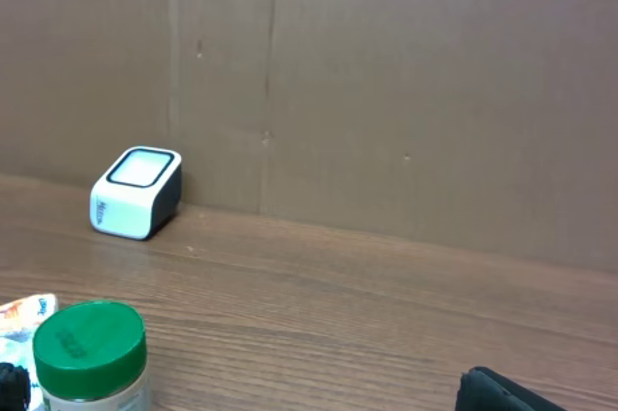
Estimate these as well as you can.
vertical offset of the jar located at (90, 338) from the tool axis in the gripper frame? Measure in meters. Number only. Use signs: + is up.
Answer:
-0.097
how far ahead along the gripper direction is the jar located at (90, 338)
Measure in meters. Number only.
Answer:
0.137
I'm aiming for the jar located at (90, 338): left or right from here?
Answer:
left
